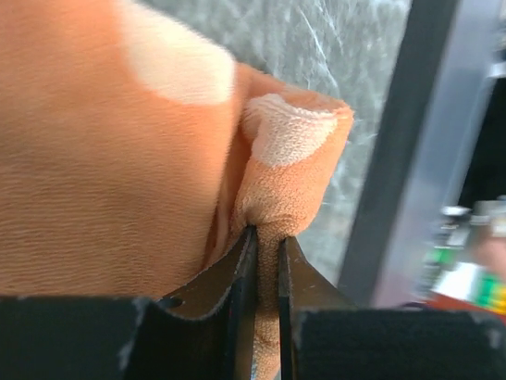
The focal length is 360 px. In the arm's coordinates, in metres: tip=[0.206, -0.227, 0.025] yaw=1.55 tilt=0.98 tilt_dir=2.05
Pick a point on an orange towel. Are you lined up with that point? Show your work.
Orange towel: pixel (102, 156)
Going straight down, the gripper lands at: (231, 220)
Offset right in the image ≈ -0.056 m
Offset up in the image ≈ 0.050 m
Image right, in the arm's axes = (cos(yaw), sin(yaw)) = (cos(1.55), sin(1.55)) = (0.021, 1.000)
Image up, in the arm's axes = (-sin(yaw), cos(yaw)) = (-1.000, 0.021)
Move = offset right * image right + offset up * image up = -0.056 * (0.021, 1.000) + 0.050 * (-1.000, 0.021) = (-0.051, -0.055) m
Goal = tip + move = (0.206, -0.227) + (-0.051, -0.055) = (0.155, -0.282) m
Distance to move = sqrt((-0.051)^2 + (-0.055)^2) = 0.075 m
Lined up (within 0.02 m)? 0.075 >= 0.02, so no
